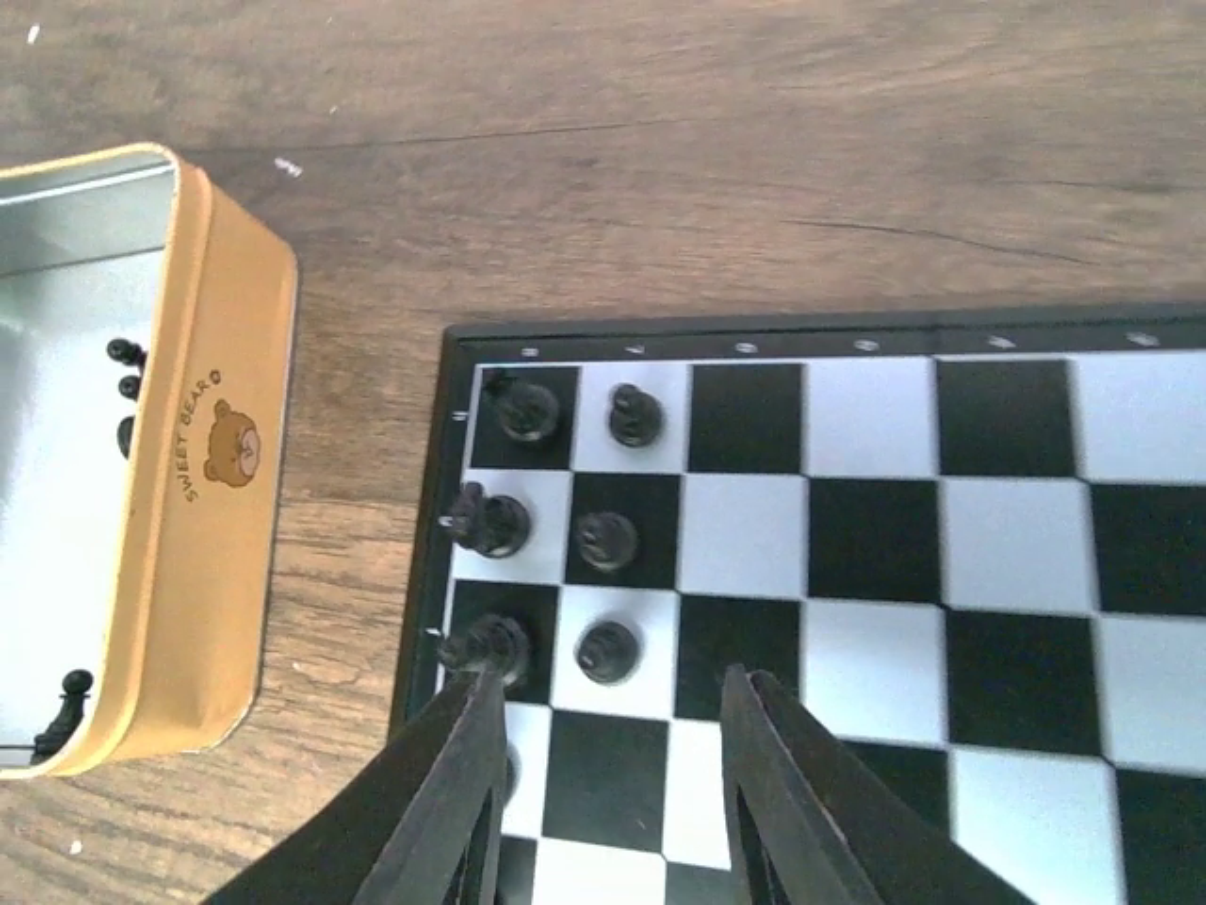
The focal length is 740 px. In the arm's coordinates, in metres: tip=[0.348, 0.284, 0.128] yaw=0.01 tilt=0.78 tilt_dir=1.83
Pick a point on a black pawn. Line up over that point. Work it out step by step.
Black pawn: pixel (609, 651)
Where the gripper would land: (703, 704)
Offset right in the image ≈ -0.022 m
Offset up in the image ≈ 0.013 m
Image right, in the arm's axes = (cos(yaw), sin(yaw)) = (cos(0.01), sin(0.01)) = (1.000, 0.010)
Image up, in the arm's axes = (-sin(yaw), cos(yaw)) = (-0.010, 1.000)
Move = offset right · image right + offset up · image up = -0.022 · (1.000, 0.010) + 0.013 · (-0.010, 1.000) = (-0.022, 0.013) m
New position = tip + move = (0.348, 0.284) + (-0.022, 0.013) = (0.326, 0.297) m
Distance to move = √((-0.022)² + 0.013²) = 0.026 m
Lined up before moving (within 0.02 m)? 0.026 ≥ 0.02, so no
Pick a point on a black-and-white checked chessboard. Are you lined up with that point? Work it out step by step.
Black-and-white checked chessboard: pixel (935, 523)
Where the gripper would land: (703, 704)
Offset right in the image ≈ 0.059 m
Offset up in the image ≈ 0.042 m
Image right, in the arm's axes = (cos(yaw), sin(yaw)) = (cos(0.01), sin(0.01)) = (1.000, 0.010)
Image up, in the arm's axes = (-sin(yaw), cos(yaw)) = (-0.010, 1.000)
Move = offset right · image right + offset up · image up = 0.059 · (1.000, 0.010) + 0.042 · (-0.010, 1.000) = (0.059, 0.043) m
New position = tip + move = (0.348, 0.284) + (0.059, 0.043) = (0.407, 0.327) m
Distance to move = √(0.059² + 0.043²) = 0.073 m
Lined up (within 0.02 m)? 0.073 ≥ 0.02, so no
